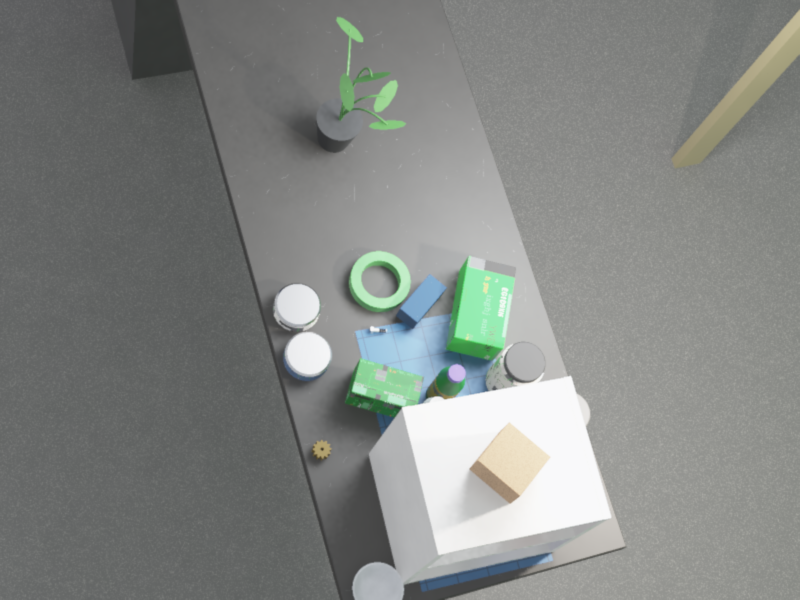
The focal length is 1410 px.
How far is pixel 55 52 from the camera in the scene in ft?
12.054

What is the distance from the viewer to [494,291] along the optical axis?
102.35 inches

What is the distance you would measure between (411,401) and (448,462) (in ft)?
0.926

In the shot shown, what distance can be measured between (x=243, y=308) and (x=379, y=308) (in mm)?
997

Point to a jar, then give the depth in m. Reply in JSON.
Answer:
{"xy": [516, 367], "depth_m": 2.495}

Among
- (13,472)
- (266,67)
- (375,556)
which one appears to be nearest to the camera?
(375,556)

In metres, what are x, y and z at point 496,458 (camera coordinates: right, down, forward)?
(0.150, 0.246, 2.184)

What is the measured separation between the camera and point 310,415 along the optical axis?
2527 mm

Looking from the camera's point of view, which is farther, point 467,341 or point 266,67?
point 266,67

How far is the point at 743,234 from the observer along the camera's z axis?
12.792 feet

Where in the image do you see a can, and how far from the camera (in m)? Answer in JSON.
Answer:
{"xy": [307, 356], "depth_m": 2.527}

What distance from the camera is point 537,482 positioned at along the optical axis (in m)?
2.246

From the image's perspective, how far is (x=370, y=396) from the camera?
2482 millimetres

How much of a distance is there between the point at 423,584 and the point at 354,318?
501 mm

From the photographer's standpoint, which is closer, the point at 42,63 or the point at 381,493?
the point at 381,493

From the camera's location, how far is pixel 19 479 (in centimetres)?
328.0

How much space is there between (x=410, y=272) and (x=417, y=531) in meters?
0.575

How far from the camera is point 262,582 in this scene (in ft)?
10.859

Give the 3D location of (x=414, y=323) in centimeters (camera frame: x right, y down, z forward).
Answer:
(2.7, 4.3, 259.6)
